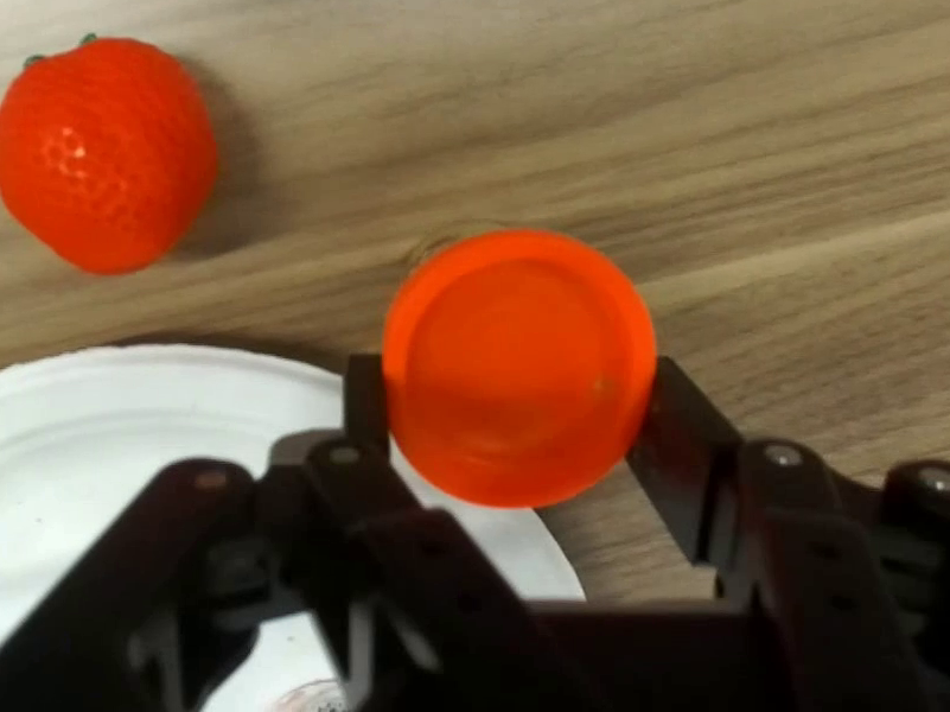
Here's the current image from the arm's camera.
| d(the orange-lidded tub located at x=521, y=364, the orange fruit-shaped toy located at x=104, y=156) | 85 mm |
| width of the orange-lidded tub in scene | 49 mm |
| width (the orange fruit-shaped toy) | 43 mm |
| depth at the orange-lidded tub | 159 mm |
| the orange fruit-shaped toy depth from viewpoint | 158 mm |
